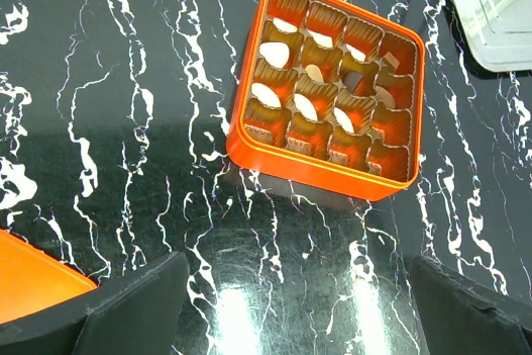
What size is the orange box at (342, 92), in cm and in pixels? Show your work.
Actual size ≈ 18.7 cm
Endpoints: (242, 67), (421, 113)
Size in the image = √((421 − 242)² + (113 − 67)²) = 185 px
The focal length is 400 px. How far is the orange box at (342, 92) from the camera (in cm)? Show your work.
Depth = focal length × actual size ÷ size in the image = 400 × 18.7 ÷ 185 = 40.4 cm
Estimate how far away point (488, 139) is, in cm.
51.7
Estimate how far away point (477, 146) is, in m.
0.508
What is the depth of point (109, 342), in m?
0.088
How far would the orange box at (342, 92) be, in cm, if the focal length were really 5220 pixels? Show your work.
Depth = focal length × actual size ÷ size in the image = 5220 × 18.7 ÷ 185 = 527.6 cm
